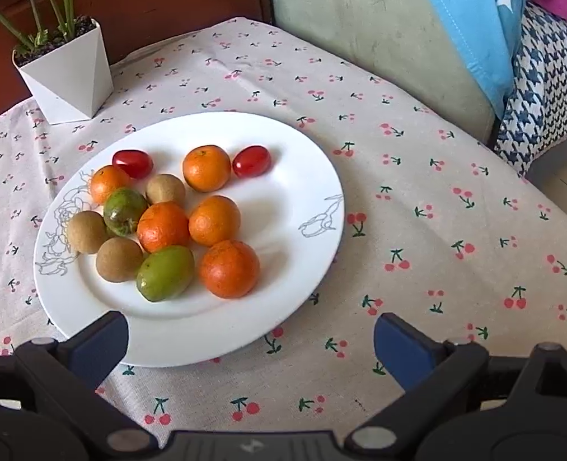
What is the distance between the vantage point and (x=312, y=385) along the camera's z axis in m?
0.198

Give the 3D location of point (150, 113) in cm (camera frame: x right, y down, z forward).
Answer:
(-12.2, -10.8, 36.2)

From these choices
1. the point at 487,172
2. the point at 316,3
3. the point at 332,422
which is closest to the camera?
the point at 332,422

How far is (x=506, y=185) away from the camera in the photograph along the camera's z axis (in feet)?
0.857

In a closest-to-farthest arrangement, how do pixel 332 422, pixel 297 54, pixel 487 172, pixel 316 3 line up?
pixel 332 422 → pixel 487 172 → pixel 297 54 → pixel 316 3

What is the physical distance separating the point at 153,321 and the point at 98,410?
0.528 ft

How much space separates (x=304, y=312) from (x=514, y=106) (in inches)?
11.91

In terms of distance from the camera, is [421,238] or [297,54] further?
[297,54]

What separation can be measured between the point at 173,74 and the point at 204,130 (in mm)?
141

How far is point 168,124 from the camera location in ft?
1.048

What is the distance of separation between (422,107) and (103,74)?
0.304m

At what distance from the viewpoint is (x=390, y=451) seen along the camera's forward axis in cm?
5.6

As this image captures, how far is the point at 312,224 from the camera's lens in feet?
0.795

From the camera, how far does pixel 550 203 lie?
25.0 centimetres

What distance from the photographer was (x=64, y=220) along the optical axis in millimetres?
265

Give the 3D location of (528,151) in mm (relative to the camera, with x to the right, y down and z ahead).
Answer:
(264, -82, 387)

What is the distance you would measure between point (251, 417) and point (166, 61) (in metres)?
0.388

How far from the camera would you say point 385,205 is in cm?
26.2

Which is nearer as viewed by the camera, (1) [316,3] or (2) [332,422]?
(2) [332,422]

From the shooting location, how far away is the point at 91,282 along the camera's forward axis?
238 mm

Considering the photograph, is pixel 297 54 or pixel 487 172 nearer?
pixel 487 172

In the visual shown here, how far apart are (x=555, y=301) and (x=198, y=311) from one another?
207 mm

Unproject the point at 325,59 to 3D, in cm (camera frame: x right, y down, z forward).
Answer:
(4.3, -16.6, 38.2)
